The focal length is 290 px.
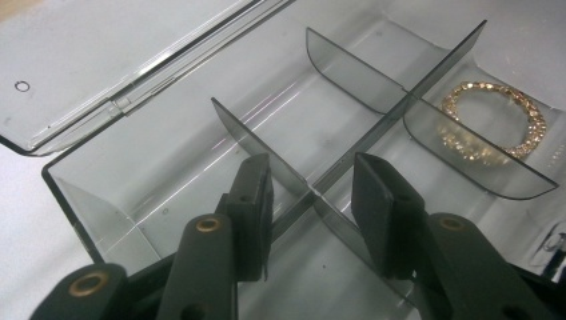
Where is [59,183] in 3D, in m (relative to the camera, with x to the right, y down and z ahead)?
(-0.072, 0.007, 0.092)

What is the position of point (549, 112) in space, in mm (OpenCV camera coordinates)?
(128, -23, 139)

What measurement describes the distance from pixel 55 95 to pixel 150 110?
0.210 feet

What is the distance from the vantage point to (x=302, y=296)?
11.0cm

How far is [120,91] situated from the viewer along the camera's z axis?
16.5 cm

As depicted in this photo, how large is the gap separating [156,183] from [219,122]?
42 mm

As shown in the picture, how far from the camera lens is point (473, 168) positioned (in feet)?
0.417

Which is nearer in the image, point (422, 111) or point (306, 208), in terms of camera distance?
point (306, 208)

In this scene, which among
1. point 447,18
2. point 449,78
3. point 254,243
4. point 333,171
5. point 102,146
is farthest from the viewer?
point 447,18

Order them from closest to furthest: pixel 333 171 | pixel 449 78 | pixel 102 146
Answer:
1. pixel 333 171
2. pixel 102 146
3. pixel 449 78

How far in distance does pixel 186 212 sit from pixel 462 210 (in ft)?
0.388

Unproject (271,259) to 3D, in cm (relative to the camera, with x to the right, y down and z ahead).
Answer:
(-0.5, 4.0, 11.6)

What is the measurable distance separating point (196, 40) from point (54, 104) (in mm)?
89

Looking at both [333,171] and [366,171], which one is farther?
[333,171]

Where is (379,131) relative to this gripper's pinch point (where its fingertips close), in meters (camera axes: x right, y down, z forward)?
(0.030, -0.020, 0.007)

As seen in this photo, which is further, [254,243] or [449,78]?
[449,78]

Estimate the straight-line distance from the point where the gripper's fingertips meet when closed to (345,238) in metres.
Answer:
0.029

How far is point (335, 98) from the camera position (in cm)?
15.1

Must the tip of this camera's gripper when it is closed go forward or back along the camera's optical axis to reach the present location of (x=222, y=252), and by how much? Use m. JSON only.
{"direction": "back", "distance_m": 0.057}

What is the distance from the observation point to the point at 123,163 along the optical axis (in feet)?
0.452

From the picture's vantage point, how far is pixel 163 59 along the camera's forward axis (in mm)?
174

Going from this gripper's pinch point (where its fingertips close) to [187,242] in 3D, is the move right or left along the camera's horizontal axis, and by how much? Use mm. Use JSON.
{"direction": "left", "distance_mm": 29}

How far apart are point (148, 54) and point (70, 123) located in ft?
0.197

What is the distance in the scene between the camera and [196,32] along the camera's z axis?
18.3 cm

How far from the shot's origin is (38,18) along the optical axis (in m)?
0.201

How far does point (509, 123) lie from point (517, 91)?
2.1 centimetres

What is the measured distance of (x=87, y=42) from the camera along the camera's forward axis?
0.611ft
